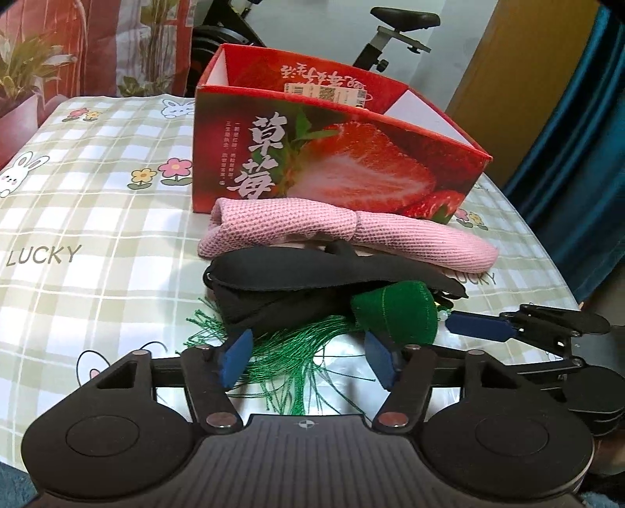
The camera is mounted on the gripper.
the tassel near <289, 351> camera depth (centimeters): 20.4
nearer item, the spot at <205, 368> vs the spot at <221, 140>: spot at <205, 368>
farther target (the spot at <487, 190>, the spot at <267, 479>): spot at <487, 190>
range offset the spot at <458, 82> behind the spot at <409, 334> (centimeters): 51.2
